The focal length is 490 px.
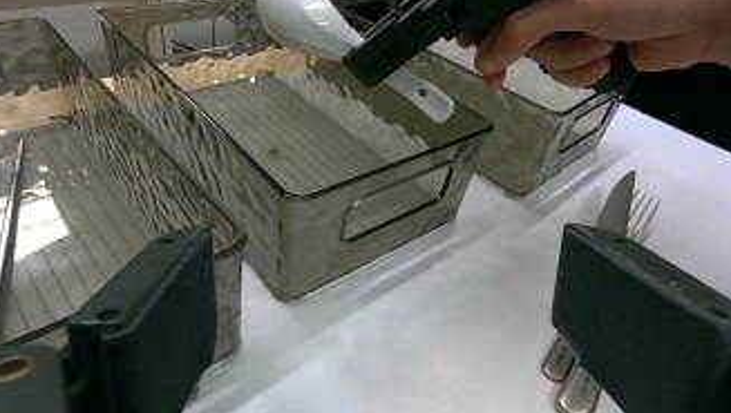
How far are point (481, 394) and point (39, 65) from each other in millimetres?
360

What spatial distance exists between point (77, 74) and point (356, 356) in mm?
252

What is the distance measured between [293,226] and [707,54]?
21.4cm

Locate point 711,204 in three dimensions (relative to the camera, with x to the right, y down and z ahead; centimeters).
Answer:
(30.0, -0.2, 42.9)

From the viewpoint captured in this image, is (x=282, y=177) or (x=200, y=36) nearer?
(x=282, y=177)

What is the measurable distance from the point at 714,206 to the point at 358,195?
35.2cm

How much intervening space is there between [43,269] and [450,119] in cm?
26.0

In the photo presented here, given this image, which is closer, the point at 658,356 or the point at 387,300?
the point at 658,356

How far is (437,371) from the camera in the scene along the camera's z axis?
9.84 inches

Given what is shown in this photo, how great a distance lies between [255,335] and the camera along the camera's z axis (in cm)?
24.8

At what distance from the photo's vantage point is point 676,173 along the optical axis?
0.46 metres

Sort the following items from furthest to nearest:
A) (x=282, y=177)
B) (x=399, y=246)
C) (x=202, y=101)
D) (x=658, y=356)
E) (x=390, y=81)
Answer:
(x=202, y=101)
(x=282, y=177)
(x=399, y=246)
(x=390, y=81)
(x=658, y=356)

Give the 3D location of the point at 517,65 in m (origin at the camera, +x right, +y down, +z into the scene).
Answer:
(0.154, -0.143, 0.502)

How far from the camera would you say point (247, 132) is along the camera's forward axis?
394 millimetres

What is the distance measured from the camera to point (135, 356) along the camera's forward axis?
0.206 feet

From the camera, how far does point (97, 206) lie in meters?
0.30

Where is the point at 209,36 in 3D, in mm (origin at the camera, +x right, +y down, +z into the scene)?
(-140, -151, 430)

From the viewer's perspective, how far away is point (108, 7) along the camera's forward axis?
366 millimetres

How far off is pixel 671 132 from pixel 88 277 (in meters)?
0.56

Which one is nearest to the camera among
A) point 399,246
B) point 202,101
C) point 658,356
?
point 658,356

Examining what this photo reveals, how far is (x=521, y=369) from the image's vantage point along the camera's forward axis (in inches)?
10.22

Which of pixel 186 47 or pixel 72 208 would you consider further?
pixel 186 47

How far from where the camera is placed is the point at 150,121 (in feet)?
1.11
